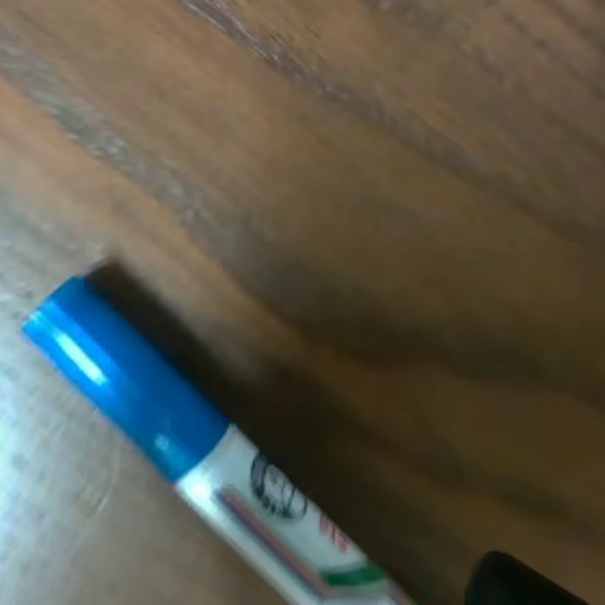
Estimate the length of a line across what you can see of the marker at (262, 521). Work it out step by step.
Real span ≈ 1.5 cm
Edges: (235, 550), (295, 488)
Span in pixels = √((295 - 235)² + (550 - 488)²) = 86 px
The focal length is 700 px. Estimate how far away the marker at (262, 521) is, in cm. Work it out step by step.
Depth = focal length · real span / span in pixels = 700 · 1.5 / 86 = 12.2 cm
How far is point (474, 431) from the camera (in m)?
0.133
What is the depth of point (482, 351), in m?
0.131
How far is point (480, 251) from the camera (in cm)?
12.8
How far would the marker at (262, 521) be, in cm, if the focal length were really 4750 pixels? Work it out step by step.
Depth = focal length · real span / span in pixels = 4750 · 1.5 / 86 = 82.8 cm
